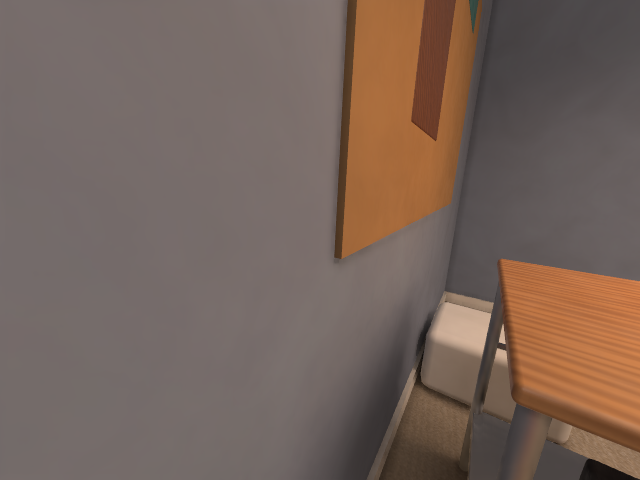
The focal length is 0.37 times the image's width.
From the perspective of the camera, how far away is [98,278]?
15.1 cm

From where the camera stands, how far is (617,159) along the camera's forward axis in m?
1.64

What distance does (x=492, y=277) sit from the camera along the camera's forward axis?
2137 mm

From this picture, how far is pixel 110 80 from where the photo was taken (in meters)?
0.14

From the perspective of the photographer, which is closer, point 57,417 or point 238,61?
point 57,417

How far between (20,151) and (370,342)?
2.155 feet

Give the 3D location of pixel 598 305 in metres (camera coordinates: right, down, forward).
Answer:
(0.566, 0.133, 0.515)

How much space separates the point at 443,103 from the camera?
86.2 centimetres

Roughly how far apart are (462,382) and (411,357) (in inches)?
9.97

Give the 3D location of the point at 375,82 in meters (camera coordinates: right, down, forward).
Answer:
(0.086, -0.244, 0.393)

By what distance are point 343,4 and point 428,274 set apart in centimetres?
122.3

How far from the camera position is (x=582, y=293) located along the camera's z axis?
571mm

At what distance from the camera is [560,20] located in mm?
1665

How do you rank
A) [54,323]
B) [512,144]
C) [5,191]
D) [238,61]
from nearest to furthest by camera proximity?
[5,191] → [54,323] → [238,61] → [512,144]

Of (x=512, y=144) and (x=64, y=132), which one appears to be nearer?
(x=64, y=132)

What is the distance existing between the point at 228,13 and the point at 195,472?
15.45 inches

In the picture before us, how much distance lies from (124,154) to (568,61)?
2591mm

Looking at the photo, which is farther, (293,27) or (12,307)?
(293,27)

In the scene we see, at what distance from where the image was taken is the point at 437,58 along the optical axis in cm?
68.6

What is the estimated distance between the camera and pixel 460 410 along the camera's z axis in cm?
123.0

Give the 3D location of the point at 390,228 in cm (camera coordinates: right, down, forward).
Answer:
(16.2, -2.6, 58.2)

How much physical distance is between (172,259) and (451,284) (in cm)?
253.8

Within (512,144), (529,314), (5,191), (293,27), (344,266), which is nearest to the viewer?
(5,191)
